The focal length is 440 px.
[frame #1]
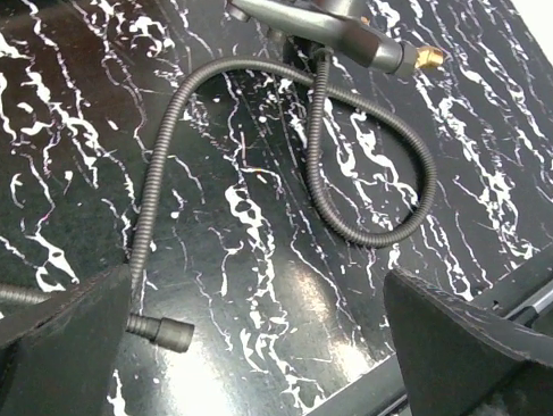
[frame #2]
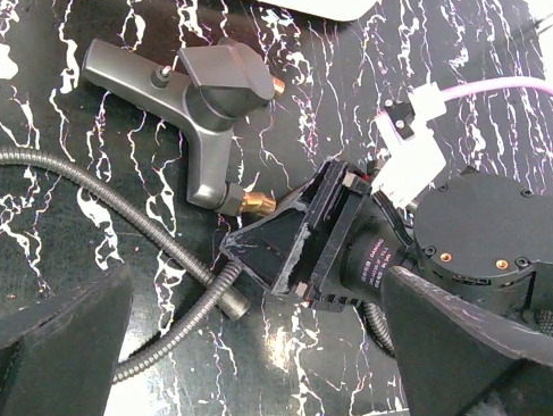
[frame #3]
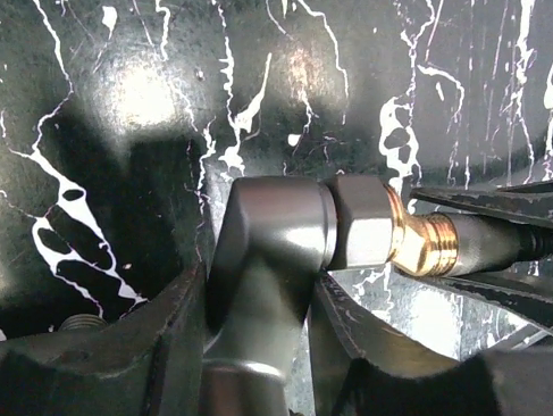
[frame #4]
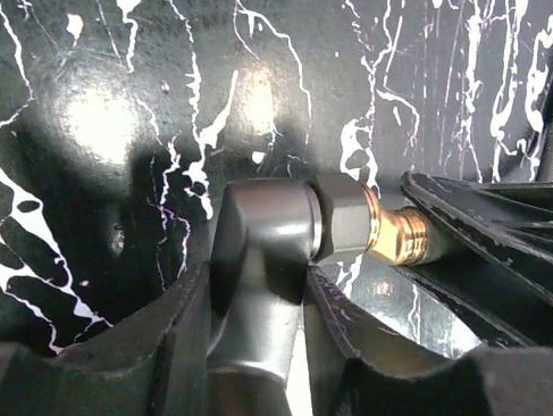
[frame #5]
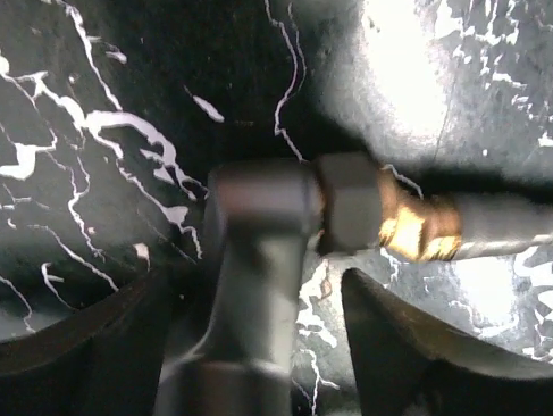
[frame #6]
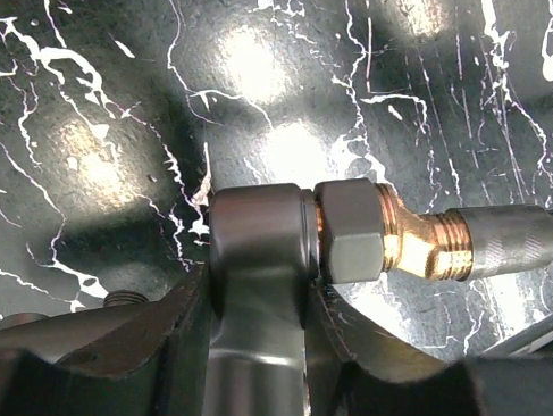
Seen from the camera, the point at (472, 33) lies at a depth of 23.5cm.
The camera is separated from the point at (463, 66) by 24.1cm.
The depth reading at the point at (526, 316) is 32.3cm.
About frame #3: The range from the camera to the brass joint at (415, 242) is 13.3cm.
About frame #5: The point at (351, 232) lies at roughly 11.7cm from the camera.
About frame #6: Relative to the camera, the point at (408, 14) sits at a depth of 22.4cm.
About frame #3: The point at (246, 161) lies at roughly 19.6cm from the camera.
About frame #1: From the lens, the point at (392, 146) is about 49.6cm away.
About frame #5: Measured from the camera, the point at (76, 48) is 11.6cm away.
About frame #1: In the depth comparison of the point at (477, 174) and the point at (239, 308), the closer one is the point at (239, 308).
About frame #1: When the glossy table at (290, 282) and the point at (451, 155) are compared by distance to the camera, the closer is the glossy table at (290, 282).
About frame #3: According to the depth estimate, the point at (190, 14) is 16.8cm from the camera.
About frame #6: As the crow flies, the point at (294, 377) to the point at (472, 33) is 19.9cm.
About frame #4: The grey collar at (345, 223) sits 13.6cm from the camera.
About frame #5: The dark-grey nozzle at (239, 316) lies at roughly 12.3cm from the camera.
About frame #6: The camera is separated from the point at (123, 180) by 21.9cm.
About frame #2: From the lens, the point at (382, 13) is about 62.5cm away.
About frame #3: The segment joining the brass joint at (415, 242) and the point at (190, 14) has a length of 11.7cm.
